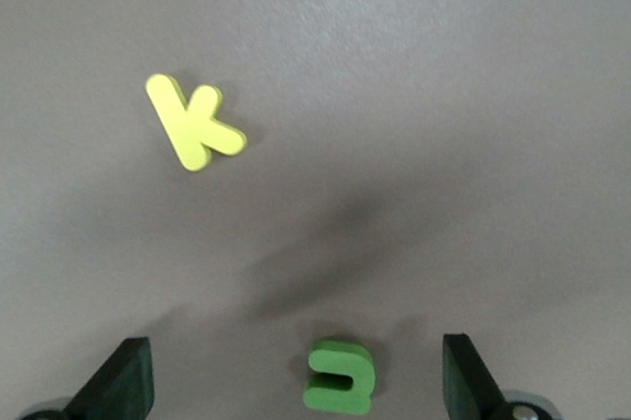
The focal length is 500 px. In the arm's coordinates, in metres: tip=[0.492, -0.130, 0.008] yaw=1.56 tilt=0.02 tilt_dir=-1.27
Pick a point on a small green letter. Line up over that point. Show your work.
Small green letter: pixel (341, 388)
Going straight down, the gripper lands at: (301, 324)
Gap right in the picture: about 0.014 m
Gap up in the picture: about -0.022 m
Picture right, in the arm's axes = (cos(yaw), sin(yaw)) = (cos(1.56), sin(1.56)) = (0.011, 1.000)
Picture up, in the arm's axes = (-sin(yaw), cos(yaw)) = (-1.000, 0.011)
Move = gap right * picture right + gap up * picture up = 0.014 * (0.011, 1.000) + (-0.022) * (-1.000, 0.011) = (0.022, 0.014) m
Goal = tip + move = (0.492, -0.130) + (0.022, 0.014) = (0.514, -0.116) m
Length of the move = sqrt(0.022^2 + 0.014^2) = 0.026 m
Lined up before the move (within 0.02 m)? 0.026 >= 0.02, so no
